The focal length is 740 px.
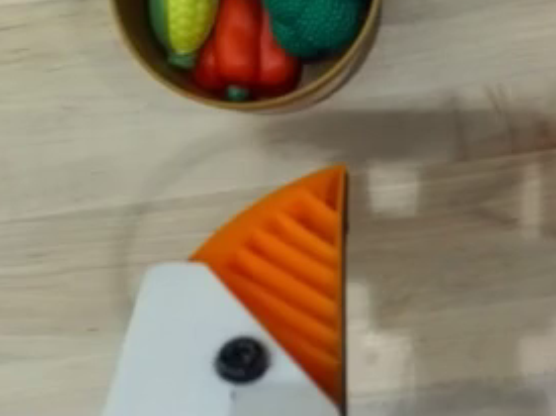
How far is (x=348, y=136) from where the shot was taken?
436 millimetres

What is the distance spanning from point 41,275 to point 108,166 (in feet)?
0.25

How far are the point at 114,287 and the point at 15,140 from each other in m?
0.11

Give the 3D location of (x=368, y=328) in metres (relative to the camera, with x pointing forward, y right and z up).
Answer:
(0.429, 0.054, -0.070)

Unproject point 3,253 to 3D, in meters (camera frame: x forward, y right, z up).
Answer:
(0.461, -0.162, -0.027)

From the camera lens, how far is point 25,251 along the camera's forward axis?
1.508 feet

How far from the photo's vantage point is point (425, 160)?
0.43 m

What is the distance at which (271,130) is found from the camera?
1.451 feet

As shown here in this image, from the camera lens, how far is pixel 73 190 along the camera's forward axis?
45.7 centimetres

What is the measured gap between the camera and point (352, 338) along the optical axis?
1.411 ft

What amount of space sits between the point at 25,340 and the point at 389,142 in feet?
0.81

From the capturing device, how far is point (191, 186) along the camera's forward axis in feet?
1.47

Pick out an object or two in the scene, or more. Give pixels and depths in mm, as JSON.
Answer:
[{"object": "bucket", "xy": [130, 15], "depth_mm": 380}]

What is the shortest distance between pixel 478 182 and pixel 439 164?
25 millimetres

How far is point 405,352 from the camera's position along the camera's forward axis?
16.76 inches
